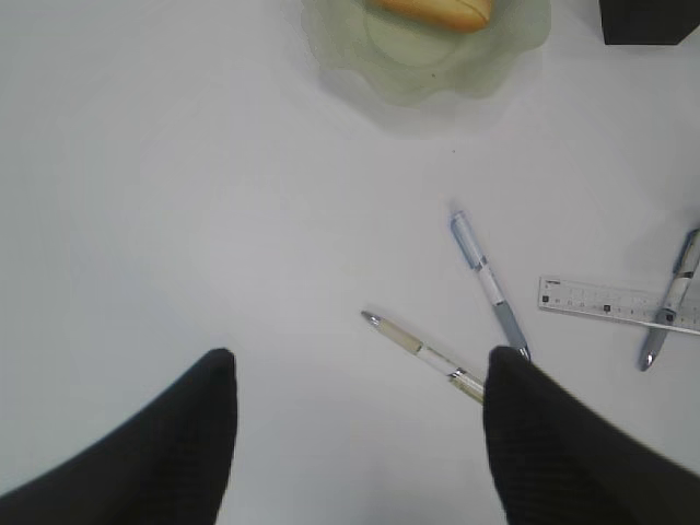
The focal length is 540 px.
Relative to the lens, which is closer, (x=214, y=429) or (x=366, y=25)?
(x=214, y=429)

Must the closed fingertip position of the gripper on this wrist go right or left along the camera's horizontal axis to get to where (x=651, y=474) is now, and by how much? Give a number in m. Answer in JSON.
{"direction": "right", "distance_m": 0.038}

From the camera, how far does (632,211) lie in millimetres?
476

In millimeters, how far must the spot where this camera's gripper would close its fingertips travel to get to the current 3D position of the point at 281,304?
339

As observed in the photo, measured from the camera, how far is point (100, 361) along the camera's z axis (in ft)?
1.45

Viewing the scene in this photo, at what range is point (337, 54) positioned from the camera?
0.49 metres

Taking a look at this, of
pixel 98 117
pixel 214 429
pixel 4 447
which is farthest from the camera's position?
pixel 98 117

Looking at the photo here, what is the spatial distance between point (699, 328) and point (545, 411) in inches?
17.95

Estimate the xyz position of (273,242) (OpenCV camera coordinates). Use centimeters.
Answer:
(-6.5, -0.1, 46.2)

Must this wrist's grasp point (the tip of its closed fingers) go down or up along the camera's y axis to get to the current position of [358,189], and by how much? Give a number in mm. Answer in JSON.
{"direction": "up", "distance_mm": 79}

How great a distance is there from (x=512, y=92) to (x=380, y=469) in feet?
1.14

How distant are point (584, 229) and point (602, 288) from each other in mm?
53

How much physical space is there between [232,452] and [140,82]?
442mm

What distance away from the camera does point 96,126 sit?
47.5cm

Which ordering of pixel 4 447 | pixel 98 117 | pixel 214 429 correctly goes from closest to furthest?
1. pixel 214 429
2. pixel 4 447
3. pixel 98 117

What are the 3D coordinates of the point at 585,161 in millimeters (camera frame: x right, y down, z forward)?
(209, -73, 482)

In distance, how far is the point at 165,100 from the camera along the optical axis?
48.0cm

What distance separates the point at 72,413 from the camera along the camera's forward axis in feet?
1.43

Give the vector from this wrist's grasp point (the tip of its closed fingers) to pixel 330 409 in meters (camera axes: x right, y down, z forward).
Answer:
(-0.018, 0.104, 0.320)

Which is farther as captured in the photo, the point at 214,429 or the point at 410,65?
the point at 410,65

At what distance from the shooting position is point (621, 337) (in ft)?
1.50

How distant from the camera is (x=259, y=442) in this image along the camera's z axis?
435 millimetres

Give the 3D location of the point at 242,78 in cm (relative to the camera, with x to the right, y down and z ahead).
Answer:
(-9.7, -14.9, 48.5)

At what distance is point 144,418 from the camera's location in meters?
0.09

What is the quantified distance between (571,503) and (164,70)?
1.612 feet

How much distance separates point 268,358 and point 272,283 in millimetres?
62

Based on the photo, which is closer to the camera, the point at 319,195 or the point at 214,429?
the point at 214,429
